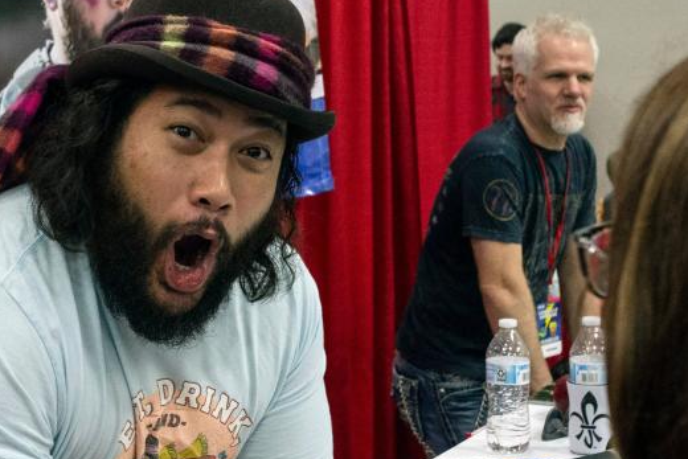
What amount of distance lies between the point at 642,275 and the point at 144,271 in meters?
0.75

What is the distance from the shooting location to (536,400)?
251 cm

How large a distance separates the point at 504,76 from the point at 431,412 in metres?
1.26

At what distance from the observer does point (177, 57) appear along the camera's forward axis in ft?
4.28

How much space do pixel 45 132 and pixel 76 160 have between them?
83 mm

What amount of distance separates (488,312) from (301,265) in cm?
146

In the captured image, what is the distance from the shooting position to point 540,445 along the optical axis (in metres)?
2.12

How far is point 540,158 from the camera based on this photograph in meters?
3.20

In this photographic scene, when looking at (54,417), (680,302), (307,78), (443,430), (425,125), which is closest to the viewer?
(680,302)

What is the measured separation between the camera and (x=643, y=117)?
26.8 inches

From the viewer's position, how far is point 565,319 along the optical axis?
3.44 m

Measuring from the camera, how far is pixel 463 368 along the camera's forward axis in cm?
310

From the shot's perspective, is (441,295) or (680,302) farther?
(441,295)

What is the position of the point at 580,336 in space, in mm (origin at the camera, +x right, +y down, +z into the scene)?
(422, 194, 2155)

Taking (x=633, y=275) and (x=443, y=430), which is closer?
(x=633, y=275)

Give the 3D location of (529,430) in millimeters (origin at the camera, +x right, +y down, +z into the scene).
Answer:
(332, 361, 2132)

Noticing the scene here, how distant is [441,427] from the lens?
3121 mm

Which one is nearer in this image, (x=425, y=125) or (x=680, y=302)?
(x=680, y=302)

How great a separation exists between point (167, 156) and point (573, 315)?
2159 millimetres

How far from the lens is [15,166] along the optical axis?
1347 millimetres

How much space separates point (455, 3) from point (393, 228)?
2.64 ft

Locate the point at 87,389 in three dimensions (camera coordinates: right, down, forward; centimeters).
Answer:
(-27, 17, 123)

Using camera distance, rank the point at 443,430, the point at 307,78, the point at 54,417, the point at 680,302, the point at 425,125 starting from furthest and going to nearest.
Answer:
the point at 425,125, the point at 443,430, the point at 307,78, the point at 54,417, the point at 680,302
